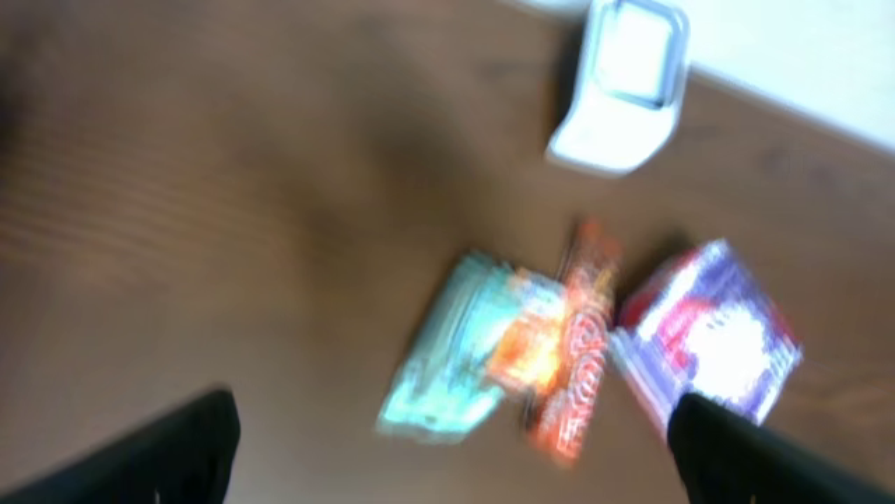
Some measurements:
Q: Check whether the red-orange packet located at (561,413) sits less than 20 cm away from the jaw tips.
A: No.
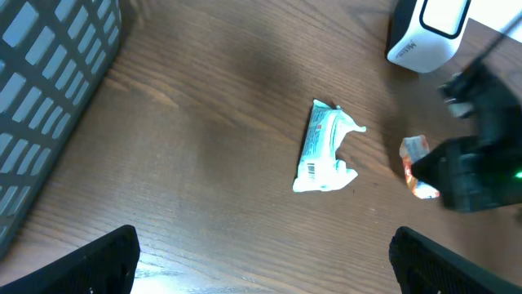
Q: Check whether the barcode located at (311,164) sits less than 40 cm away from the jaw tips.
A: Yes.
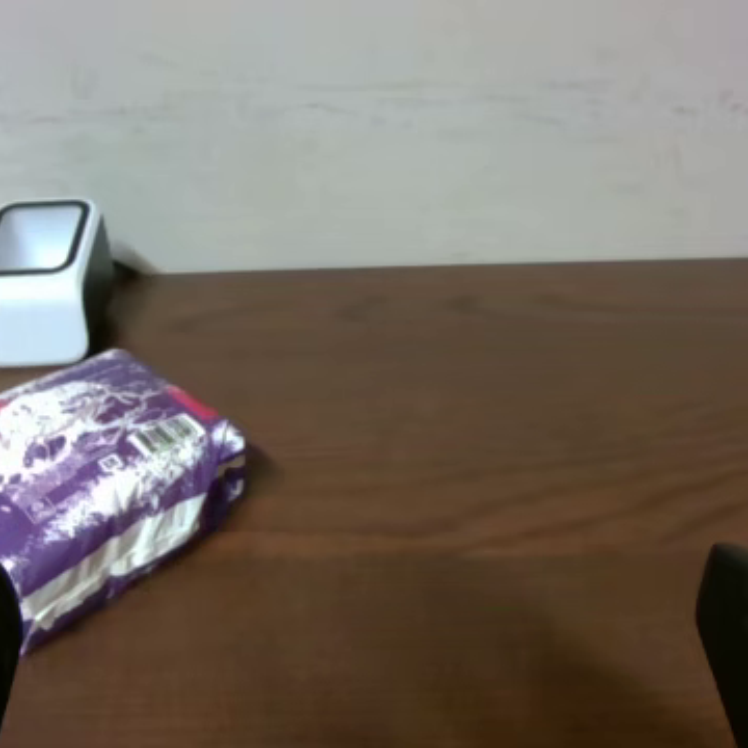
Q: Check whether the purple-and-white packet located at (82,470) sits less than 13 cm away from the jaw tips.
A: No.
